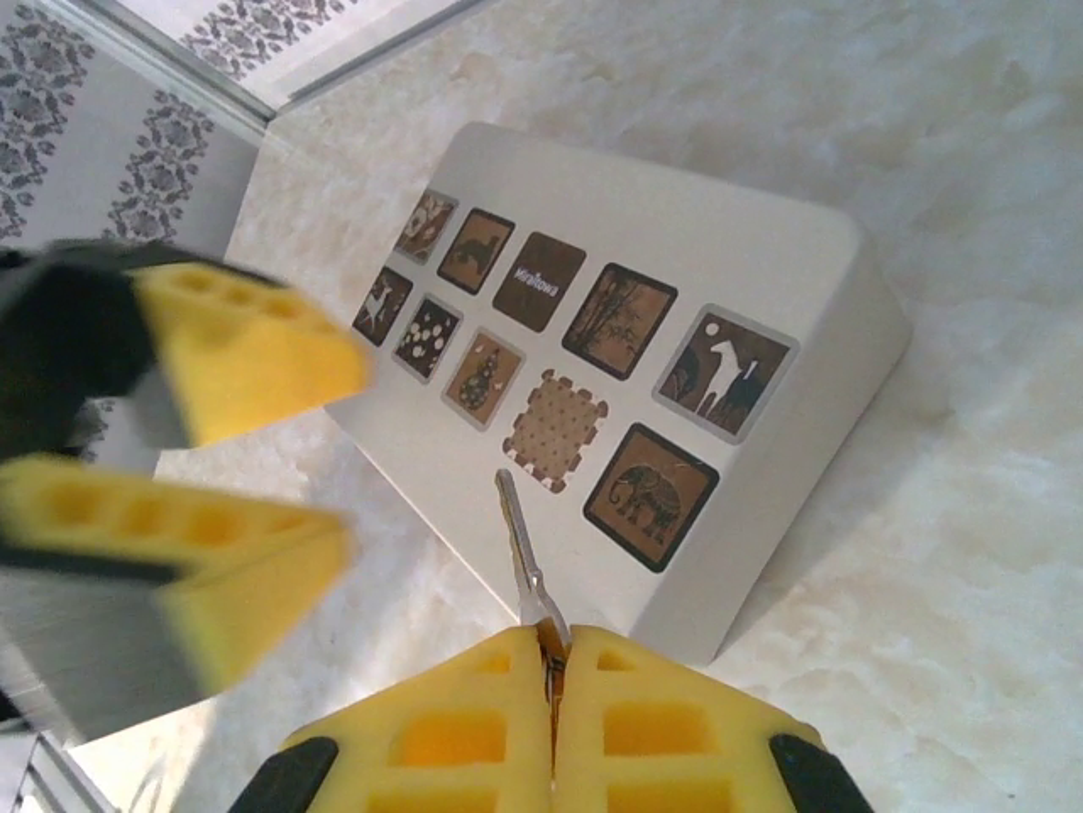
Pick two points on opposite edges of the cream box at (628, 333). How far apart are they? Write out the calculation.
Physical span ~ 17.6 cm
Edges: (485, 584), (716, 180)
Apparent span = sqrt((716 - 485)**2 + (584 - 180)**2) = 465 px
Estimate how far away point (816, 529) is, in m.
0.270
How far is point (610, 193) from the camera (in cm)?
27.6
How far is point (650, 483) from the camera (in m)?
0.226
